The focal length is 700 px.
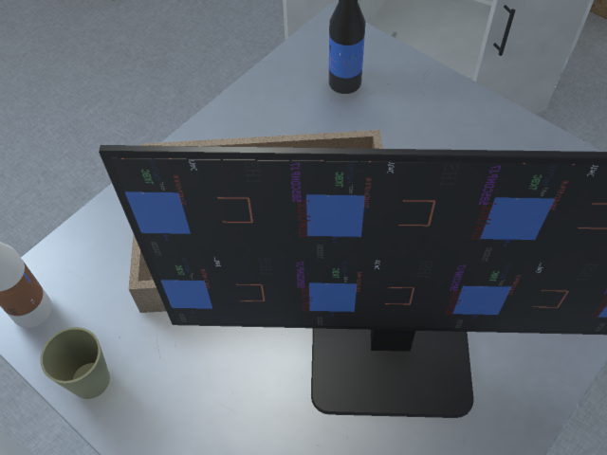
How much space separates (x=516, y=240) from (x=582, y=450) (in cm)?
113.5

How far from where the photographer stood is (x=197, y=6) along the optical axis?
2482 millimetres

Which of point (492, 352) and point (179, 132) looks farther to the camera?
point (179, 132)

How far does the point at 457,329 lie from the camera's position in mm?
892

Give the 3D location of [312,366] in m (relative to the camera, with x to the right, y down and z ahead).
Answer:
(0.013, 0.193, 0.973)

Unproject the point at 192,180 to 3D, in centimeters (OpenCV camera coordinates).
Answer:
(-10.2, -4.3, 63.8)

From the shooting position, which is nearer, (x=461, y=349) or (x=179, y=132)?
(x=461, y=349)

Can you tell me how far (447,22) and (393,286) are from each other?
5.946 feet

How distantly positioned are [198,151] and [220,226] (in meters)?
0.117

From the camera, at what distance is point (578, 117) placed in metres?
2.170

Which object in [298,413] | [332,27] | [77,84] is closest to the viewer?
[298,413]

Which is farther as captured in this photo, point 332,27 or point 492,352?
point 332,27

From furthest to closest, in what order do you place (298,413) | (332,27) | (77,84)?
(77,84) → (332,27) → (298,413)

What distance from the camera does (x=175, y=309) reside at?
0.869 metres

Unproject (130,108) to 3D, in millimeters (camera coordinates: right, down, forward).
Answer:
(-551, -379, 2227)

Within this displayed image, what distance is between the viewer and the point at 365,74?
1.284 meters

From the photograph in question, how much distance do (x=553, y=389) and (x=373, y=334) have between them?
0.261 m

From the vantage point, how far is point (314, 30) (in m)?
1.349

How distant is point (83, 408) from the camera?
0.957m

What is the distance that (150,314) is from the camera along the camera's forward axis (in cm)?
103.2

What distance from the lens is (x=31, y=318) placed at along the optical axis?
1.006 meters

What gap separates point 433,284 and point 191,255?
273 millimetres

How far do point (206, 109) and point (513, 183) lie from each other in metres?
0.738
